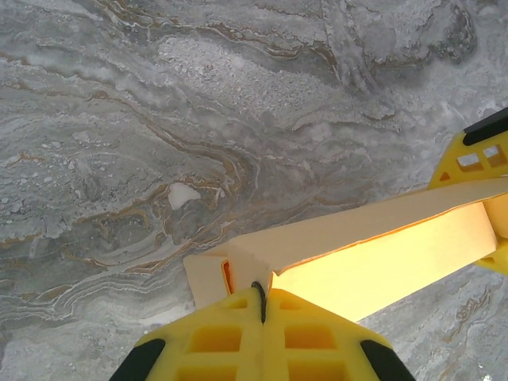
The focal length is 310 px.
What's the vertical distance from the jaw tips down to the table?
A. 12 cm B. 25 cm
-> A. 12 cm
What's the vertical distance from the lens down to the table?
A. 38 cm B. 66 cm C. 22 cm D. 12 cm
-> C. 22 cm
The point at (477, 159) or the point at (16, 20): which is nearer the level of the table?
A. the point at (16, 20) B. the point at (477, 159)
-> A. the point at (16, 20)
